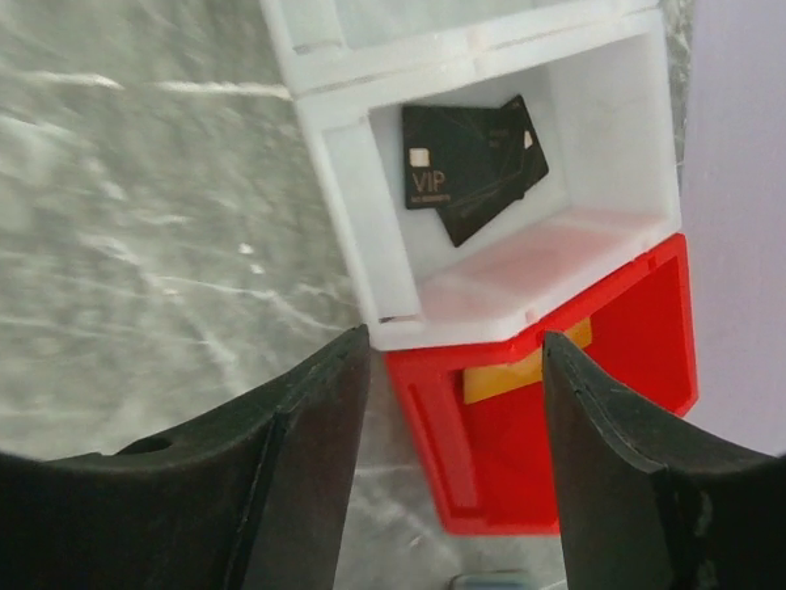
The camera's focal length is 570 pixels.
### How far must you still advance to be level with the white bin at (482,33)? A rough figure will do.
Roughly 13 cm.

